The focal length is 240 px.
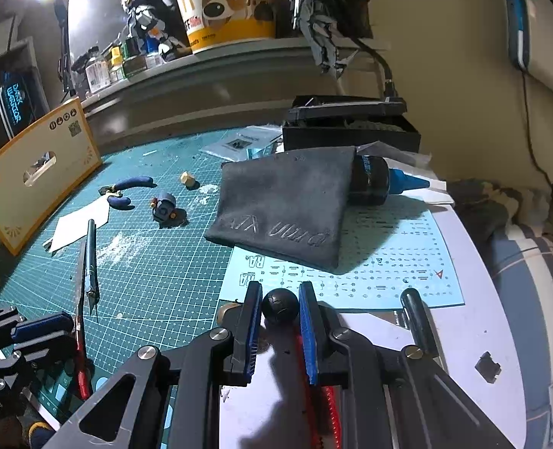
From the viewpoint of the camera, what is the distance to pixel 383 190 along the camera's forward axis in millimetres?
165

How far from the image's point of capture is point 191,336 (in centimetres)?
11.9

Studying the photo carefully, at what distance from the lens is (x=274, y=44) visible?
26.5cm

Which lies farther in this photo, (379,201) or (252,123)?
(252,123)

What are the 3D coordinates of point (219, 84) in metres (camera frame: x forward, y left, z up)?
(0.389, 0.111, 0.271)

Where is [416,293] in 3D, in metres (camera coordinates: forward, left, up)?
(0.112, -0.079, -0.038)

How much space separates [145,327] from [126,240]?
0.331 ft

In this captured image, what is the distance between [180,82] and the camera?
392 millimetres

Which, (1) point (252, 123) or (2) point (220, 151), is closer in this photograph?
(2) point (220, 151)

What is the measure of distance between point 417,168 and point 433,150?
396 mm

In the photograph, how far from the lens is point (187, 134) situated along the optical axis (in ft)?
1.28

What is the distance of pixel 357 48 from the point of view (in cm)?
23.2

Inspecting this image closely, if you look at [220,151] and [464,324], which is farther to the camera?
[220,151]

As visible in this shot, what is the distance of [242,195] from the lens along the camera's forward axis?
0.18 meters

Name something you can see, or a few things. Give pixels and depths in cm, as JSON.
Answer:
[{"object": "pale blue decal sheet", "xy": [396, 251], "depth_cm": 14.8}]

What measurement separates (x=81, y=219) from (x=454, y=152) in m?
0.78

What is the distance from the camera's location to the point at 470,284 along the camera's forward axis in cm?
11.8

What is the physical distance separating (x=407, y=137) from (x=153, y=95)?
487mm
